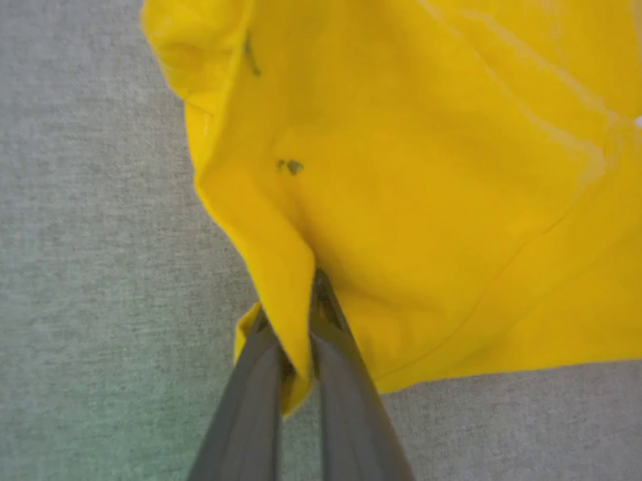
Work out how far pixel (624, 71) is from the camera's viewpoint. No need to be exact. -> The distance from the camera to pixel (624, 71) is 6 inches.
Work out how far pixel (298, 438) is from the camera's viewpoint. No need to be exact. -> The distance from the camera to pixel (298, 438) is 4 inches.
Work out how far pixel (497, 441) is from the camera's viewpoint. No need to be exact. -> The distance from the camera to pixel (497, 441) is 4 inches.
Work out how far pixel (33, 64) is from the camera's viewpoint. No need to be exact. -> The distance from the camera to pixel (33, 64) is 4 inches.
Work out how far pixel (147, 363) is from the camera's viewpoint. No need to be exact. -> The distance from the camera to pixel (147, 363) is 3 inches.
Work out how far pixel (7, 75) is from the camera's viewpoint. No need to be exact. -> The distance from the camera to pixel (7, 75) is 3 inches.
